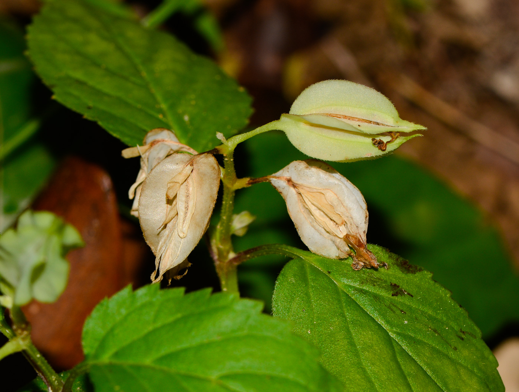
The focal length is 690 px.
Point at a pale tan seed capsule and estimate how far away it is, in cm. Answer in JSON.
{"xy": [177, 208], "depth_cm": 7.9}
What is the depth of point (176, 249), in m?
0.079
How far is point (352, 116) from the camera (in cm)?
8.0
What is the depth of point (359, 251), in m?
0.084
